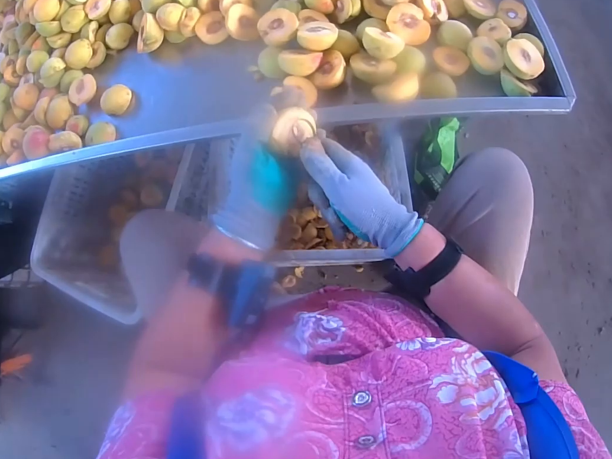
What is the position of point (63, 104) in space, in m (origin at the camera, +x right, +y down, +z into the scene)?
(-0.445, -0.230, 0.534)

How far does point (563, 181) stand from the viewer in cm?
77.8

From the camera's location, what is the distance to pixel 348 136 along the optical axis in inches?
29.34

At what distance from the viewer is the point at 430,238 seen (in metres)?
0.352

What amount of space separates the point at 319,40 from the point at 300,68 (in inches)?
2.14

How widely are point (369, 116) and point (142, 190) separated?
2.233ft

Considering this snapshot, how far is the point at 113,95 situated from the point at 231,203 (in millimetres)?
343

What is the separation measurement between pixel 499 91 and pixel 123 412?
0.618 m

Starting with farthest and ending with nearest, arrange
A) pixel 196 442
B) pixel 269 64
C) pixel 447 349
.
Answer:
pixel 269 64
pixel 447 349
pixel 196 442

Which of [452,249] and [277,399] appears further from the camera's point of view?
[452,249]

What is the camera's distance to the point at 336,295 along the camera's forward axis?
43.5 cm

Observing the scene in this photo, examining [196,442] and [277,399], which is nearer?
[196,442]

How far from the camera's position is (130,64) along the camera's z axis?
56.7 centimetres

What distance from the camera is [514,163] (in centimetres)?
39.9

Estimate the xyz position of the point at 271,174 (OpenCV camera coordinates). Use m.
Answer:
(-0.035, -0.056, 0.369)

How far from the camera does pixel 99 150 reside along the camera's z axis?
487 mm

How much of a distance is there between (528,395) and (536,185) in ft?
2.436

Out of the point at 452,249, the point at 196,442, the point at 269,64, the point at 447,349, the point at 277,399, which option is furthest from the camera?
the point at 269,64

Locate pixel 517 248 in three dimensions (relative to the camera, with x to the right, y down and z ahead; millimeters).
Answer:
(264, 26, 396)

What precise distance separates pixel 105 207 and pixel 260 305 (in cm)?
74.4

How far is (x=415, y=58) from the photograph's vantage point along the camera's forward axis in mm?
462

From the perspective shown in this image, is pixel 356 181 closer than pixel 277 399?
No

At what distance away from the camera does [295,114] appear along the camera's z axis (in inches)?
14.86
